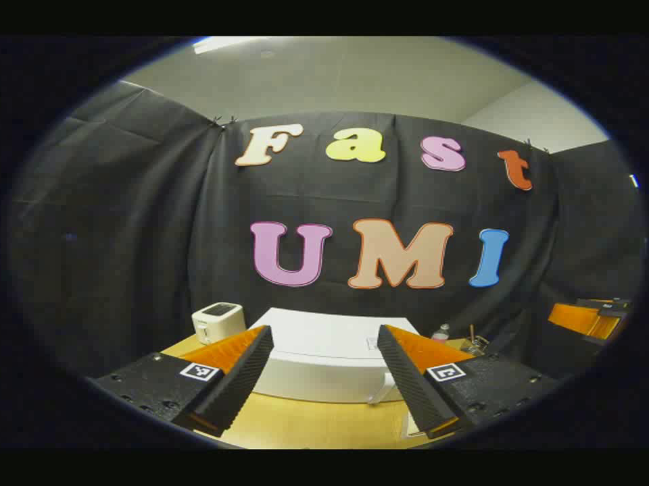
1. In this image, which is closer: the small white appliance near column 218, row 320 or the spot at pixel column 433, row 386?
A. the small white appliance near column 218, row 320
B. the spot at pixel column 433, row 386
B.
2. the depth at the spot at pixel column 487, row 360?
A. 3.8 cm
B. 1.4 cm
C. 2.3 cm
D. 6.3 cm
D.
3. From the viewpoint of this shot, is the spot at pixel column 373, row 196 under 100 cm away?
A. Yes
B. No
A.
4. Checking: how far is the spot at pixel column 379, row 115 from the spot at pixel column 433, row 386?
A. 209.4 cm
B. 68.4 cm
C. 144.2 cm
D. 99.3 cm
D.
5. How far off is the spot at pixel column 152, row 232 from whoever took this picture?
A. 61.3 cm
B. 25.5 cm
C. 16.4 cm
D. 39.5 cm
A.
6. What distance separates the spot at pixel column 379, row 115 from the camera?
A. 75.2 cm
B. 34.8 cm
A.
